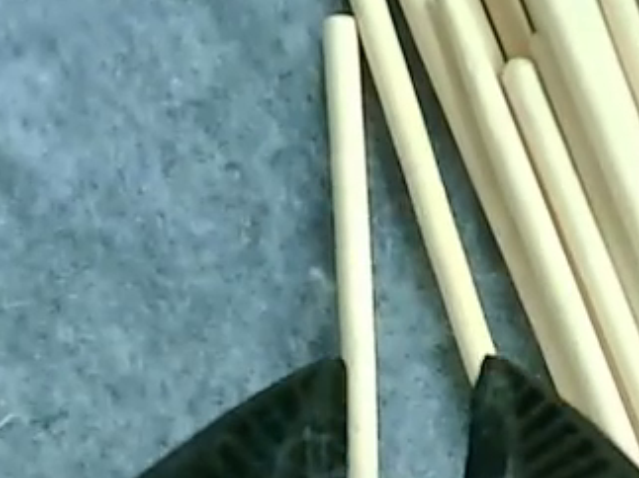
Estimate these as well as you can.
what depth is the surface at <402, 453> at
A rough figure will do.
The depth is 15 cm.
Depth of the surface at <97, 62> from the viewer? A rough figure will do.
The depth is 15 cm.
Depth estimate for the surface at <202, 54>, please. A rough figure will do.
Maybe 15 cm.
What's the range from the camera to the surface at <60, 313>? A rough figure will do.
I'd estimate 15 cm.
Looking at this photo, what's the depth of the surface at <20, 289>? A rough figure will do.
Somewhere near 15 cm.
